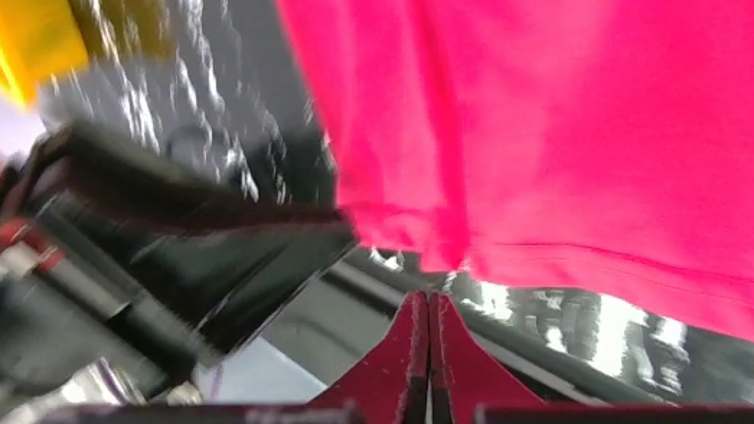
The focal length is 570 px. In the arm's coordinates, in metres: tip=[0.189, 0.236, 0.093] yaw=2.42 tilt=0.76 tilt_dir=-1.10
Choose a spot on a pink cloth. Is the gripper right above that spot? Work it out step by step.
Pink cloth: pixel (588, 82)
Going straight down, the gripper lands at: (570, 192)
Offset right in the image ≈ 0.000 m
Offset up in the image ≈ 0.039 m
Image right, in the arm's axes = (cos(yaw), sin(yaw)) = (cos(2.42), sin(2.42)) = (-0.751, 0.661)
Image up, in the arm's axes = (-sin(yaw), cos(yaw)) = (-0.661, -0.751)
Move = offset right × image right + offset up × image up = 0.000 × (-0.751, 0.661) + 0.039 × (-0.661, -0.751) = (-0.026, -0.029) m
Target = tip + move = (0.189, 0.236) + (-0.026, -0.029) = (0.163, 0.207) m
Length of the move = √((-0.026)² + (-0.029)²) = 0.039 m
Lined up (within 0.02 m)? 0.039 ≥ 0.02, so no
